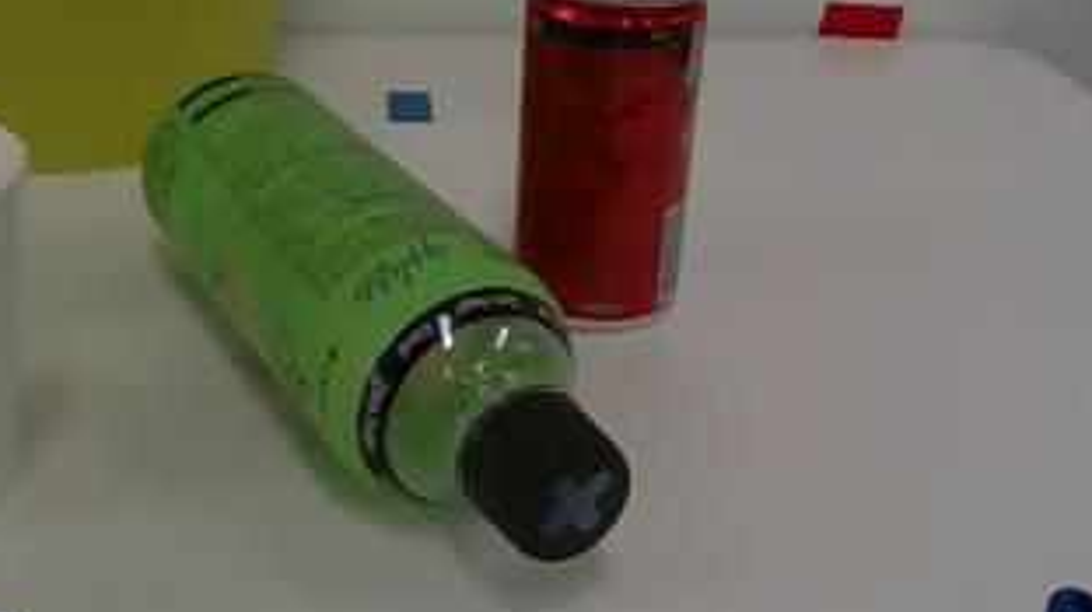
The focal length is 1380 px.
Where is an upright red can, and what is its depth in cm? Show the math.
Location: (610, 134)
Opposite edges: (520, 136), (692, 147)
Apparent span = sqrt((692 - 520)^2 + (147 - 136)^2) = 172 px
True span: about 5.0 cm
Distance = focal length * true span / apparent span = 1380 * 5.0 / 172 = 40.1 cm
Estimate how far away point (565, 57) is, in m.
0.38
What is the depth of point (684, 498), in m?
0.35
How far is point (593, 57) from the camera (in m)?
0.38
